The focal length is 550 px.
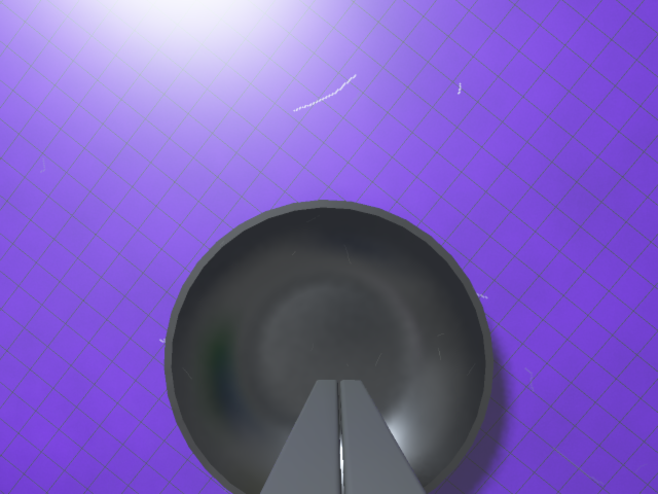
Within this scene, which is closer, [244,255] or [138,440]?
[244,255]

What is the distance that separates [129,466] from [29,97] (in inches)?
6.71

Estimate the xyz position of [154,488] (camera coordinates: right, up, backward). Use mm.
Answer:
(-79, -109, -251)

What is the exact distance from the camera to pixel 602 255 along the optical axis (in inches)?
9.31

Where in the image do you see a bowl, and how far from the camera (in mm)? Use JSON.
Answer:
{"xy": [326, 323], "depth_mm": 240}

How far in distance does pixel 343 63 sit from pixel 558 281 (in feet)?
0.430

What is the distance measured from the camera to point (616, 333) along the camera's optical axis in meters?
0.238

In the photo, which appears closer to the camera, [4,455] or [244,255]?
[244,255]

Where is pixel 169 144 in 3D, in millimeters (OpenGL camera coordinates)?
(-70, 45, -242)

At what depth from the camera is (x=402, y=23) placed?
0.235m

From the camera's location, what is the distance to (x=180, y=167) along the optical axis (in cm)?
24.3

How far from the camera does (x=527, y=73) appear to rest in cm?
23.4

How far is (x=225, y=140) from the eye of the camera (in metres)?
0.241

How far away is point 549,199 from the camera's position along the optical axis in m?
0.236

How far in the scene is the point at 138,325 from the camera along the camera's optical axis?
0.248 meters

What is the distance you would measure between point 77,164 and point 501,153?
18.4 centimetres

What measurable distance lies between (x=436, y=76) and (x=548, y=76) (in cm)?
4.7
